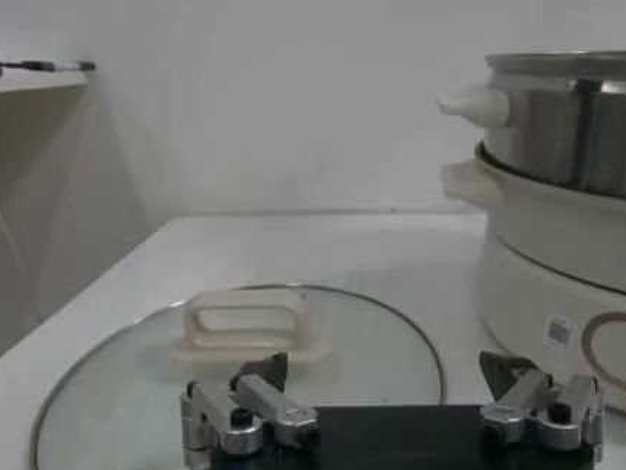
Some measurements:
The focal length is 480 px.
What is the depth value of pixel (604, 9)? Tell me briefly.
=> It's 571 millimeters away.
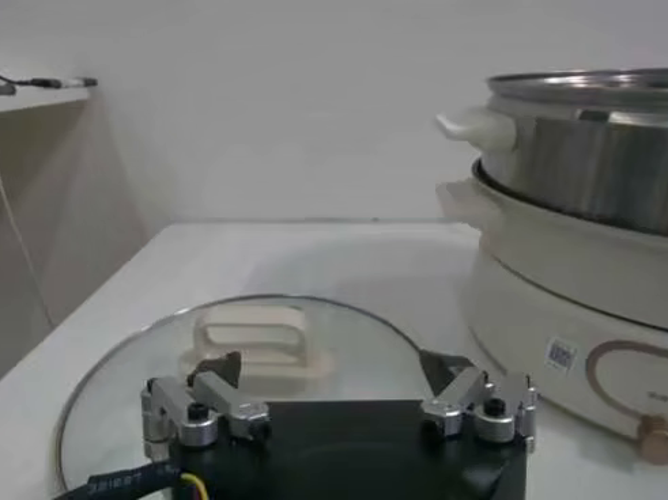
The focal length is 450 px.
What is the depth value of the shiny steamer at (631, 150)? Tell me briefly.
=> It's 241 millimeters away.
